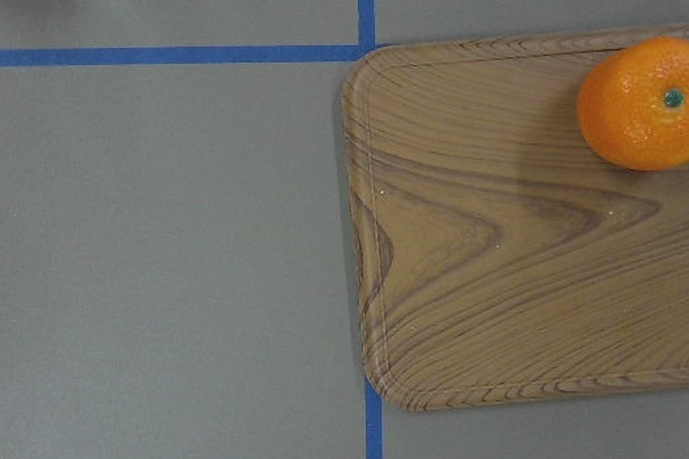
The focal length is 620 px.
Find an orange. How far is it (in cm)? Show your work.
Position in the image: (652, 103)
Opposite edges: (627, 48), (676, 165)
Apparent span = sqrt((676 - 627)**2 + (165 - 48)**2) = 127 px
Actual span ~ 6.4 cm
Depth = focal length * actual span / apparent span = 620 * 6.4 / 127 = 31.2 cm
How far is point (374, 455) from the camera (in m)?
0.366
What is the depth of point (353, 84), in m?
0.348
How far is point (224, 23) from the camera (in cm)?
36.1
